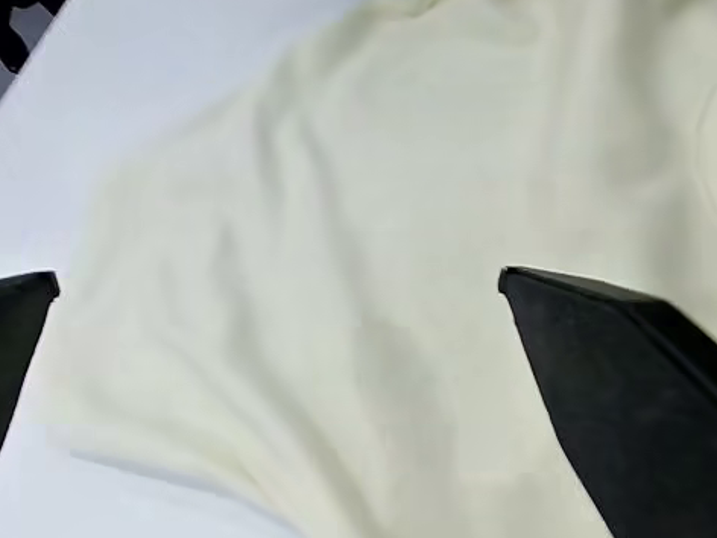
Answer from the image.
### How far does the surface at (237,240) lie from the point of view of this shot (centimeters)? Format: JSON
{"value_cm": 27.8}

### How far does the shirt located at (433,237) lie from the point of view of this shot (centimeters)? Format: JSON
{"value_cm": 22.9}

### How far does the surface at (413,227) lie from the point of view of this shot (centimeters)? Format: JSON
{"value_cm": 23.6}

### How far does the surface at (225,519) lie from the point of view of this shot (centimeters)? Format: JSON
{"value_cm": 18.7}

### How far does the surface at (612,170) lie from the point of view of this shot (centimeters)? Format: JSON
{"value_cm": 20.5}

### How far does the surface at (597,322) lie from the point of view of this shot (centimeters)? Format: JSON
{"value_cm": 7.1}

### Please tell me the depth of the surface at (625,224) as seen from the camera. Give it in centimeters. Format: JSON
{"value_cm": 19.2}

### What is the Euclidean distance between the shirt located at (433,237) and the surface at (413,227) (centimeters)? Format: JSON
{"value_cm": 1.3}

